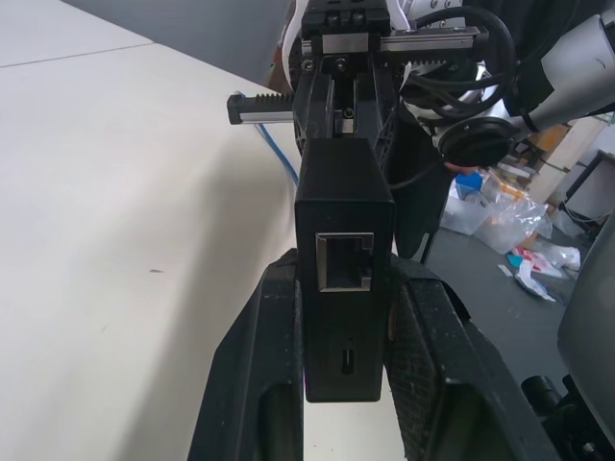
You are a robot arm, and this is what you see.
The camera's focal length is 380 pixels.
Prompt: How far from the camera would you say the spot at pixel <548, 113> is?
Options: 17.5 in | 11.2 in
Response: 11.2 in

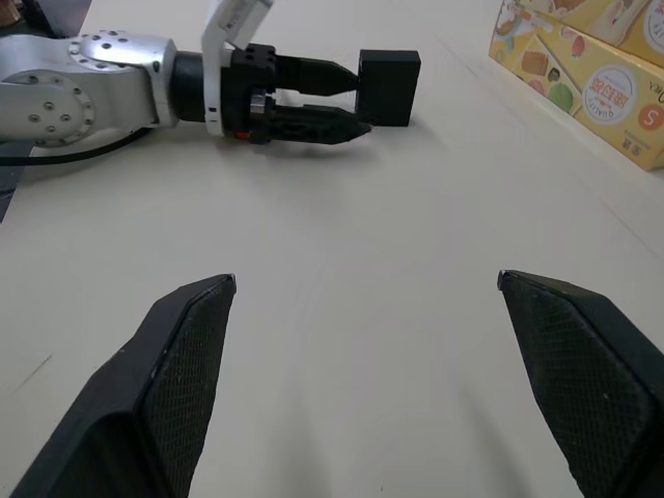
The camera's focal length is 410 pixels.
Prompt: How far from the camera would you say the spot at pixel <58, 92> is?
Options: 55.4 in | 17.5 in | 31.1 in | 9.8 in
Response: 9.8 in

